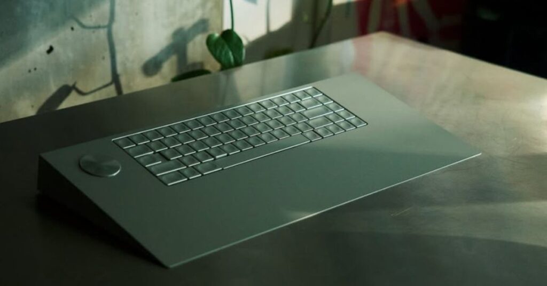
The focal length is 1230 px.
the keyboard key located at [260, 151] max extent (m) ... 0.12
the keyboard located at [236, 135] camera distance (m) ... 1.43
